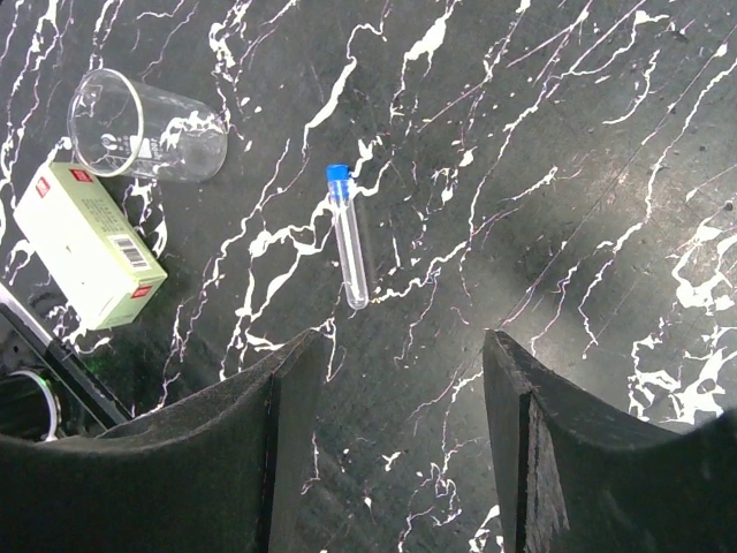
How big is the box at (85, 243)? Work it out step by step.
True size ≈ 11.7 cm
Opposite edges: (36, 176), (136, 314)
Size in pixels = √((136 − 36)² + (314 − 176)²) = 170 px
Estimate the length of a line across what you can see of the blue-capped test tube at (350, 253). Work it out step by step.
True size ≈ 8.5 cm
Opposite edges: (338, 165), (358, 309)
Size in pixels = √((358 − 338)² + (309 − 165)²) = 145 px
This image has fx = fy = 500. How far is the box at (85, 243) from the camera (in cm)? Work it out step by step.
Depth = focal length × true size ÷ size in pixels = 500 × 11.7 ÷ 170 = 34.4 cm
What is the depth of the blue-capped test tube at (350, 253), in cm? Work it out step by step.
Depth = focal length × true size ÷ size in pixels = 500 × 8.5 ÷ 145 = 29.3 cm
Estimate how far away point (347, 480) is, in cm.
32.0
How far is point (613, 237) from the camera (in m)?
0.250
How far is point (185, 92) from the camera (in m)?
0.336
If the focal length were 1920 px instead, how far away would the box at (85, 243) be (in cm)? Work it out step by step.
Depth = focal length × true size ÷ size in pixels = 1920 × 11.7 ÷ 170 = 132.1 cm
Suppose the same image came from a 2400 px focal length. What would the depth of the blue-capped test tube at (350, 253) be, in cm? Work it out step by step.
Depth = focal length × true size ÷ size in pixels = 2400 × 8.5 ÷ 145 = 140.7 cm
